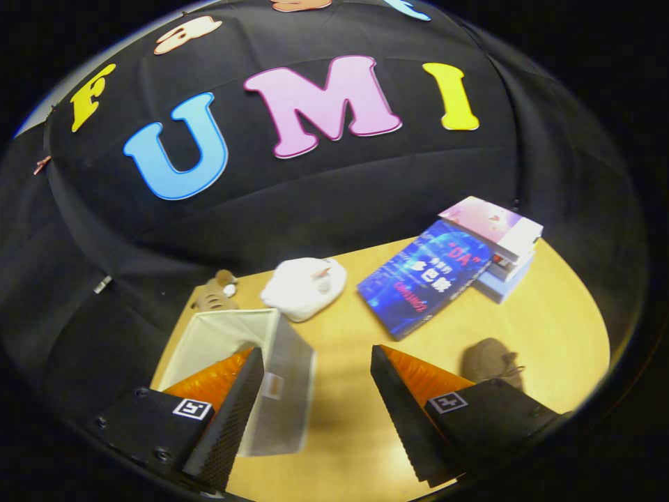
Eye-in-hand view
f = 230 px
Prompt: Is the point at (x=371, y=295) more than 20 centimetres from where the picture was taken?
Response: yes

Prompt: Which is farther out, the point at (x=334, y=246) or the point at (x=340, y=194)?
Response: the point at (x=334, y=246)

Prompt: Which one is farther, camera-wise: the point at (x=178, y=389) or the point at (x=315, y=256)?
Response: the point at (x=315, y=256)

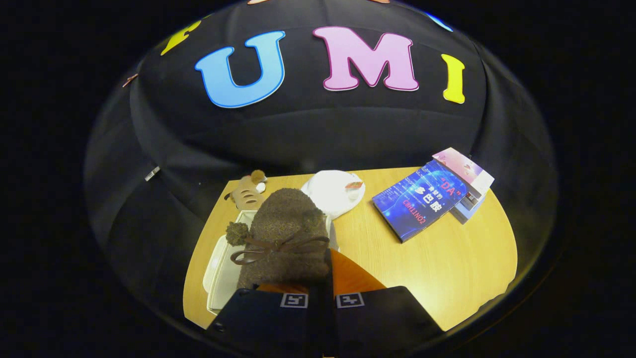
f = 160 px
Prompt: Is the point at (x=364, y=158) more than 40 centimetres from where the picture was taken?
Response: yes

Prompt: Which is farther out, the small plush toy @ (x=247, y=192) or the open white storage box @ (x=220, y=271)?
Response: the small plush toy

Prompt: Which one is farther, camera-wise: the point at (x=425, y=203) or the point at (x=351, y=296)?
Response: the point at (x=425, y=203)

